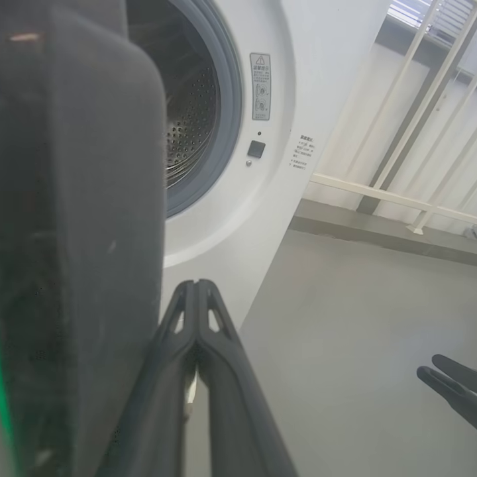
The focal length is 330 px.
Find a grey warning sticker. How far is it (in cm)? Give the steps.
Pixel: (259, 58)
Edge pixels: (260, 53), (262, 119)
Apparent span = √((262 − 260)² + (119 − 53)²) = 66 px
True span ≈ 8.0 cm
Distance = focal length × true span ÷ apparent span = 330 × 8.0 ÷ 66 = 40.0 cm
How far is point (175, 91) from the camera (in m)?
0.450
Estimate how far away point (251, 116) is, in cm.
43.9
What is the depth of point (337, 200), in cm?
163.1
